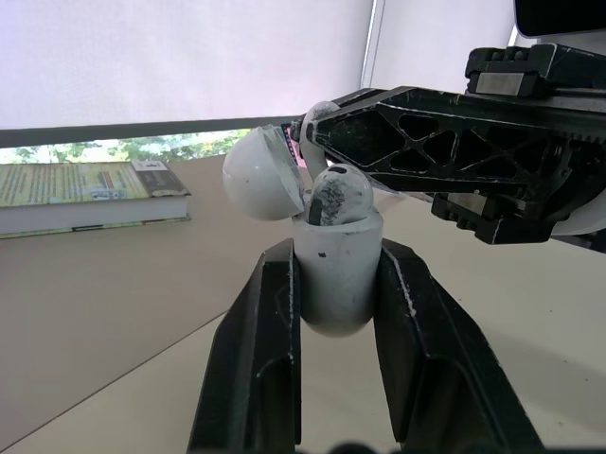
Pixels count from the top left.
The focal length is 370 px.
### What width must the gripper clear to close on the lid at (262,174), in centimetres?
1.7 centimetres.

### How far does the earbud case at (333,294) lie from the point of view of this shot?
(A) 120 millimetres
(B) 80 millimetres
(B)

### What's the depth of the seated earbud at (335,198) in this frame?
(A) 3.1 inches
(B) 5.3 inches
(A)

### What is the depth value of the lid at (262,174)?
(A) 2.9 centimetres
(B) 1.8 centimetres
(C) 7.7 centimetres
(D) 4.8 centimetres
(C)

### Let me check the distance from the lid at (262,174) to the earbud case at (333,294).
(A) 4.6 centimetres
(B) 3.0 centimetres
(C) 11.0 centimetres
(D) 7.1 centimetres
(B)

